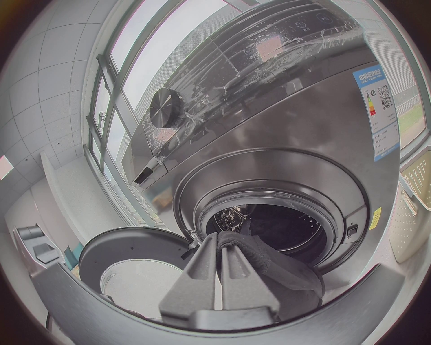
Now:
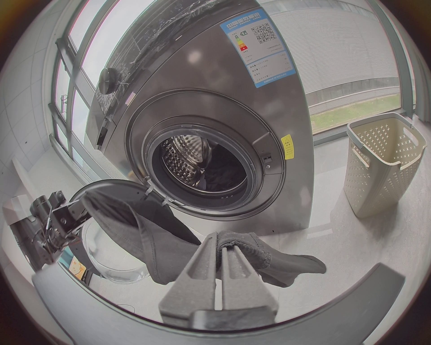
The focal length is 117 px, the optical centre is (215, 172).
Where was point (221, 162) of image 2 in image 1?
[270, 212]
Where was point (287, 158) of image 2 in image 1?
[370, 228]
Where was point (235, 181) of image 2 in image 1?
[289, 238]
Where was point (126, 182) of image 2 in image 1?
[165, 234]
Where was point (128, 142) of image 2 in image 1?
[181, 193]
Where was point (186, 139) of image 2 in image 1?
hidden
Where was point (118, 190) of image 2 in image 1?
[155, 244]
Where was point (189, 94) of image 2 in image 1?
[303, 158]
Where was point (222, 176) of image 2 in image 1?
[272, 230]
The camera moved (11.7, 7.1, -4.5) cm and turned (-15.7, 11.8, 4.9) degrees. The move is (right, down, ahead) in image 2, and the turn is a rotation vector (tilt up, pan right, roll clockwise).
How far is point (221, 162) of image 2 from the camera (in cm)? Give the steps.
In image 1: (270, 212)
Lens distortion: too large to triangulate
Depth ≈ 57.3 cm
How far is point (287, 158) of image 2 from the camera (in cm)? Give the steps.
In image 1: (370, 228)
Lens distortion: too large to triangulate
Depth ≈ 21.1 cm
